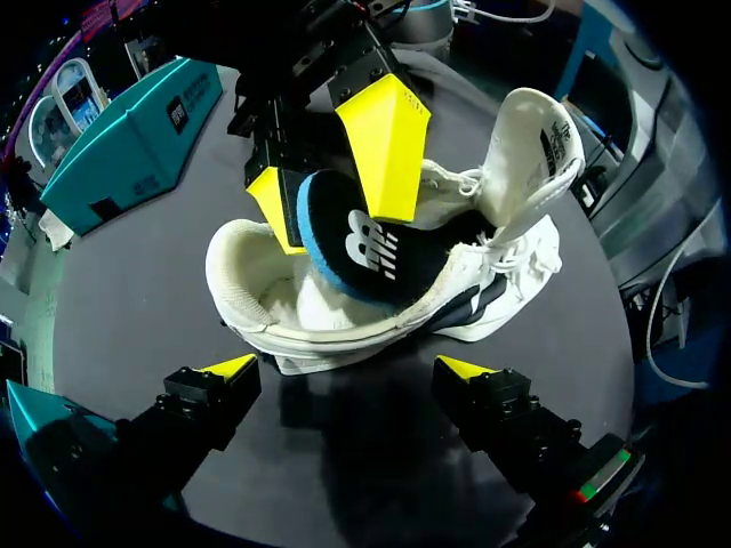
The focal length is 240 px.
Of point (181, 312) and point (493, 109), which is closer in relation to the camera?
point (181, 312)

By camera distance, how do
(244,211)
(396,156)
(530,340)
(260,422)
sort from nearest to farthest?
(396,156) < (260,422) < (530,340) < (244,211)

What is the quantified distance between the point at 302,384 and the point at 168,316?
15.4cm

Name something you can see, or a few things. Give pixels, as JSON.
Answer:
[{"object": "shoe", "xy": [342, 320]}]

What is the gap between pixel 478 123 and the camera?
33.0 cm

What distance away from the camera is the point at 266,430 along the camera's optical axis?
15.3 cm

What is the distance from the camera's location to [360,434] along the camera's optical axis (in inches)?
6.15

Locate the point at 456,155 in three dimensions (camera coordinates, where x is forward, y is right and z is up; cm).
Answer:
(28.3, 13.5, 16.0)

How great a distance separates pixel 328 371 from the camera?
176 millimetres

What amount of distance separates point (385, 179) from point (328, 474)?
20.2 cm

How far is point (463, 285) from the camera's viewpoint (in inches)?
4.17

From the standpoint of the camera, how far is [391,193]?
0.211 ft

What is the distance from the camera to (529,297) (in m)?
0.156

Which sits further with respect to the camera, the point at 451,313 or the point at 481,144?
the point at 481,144

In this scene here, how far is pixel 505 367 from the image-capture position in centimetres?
17.6

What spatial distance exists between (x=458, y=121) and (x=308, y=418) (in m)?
0.456

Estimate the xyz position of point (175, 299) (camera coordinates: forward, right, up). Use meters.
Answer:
(0.193, -0.185, -0.027)

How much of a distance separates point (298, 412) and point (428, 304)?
0.137 meters
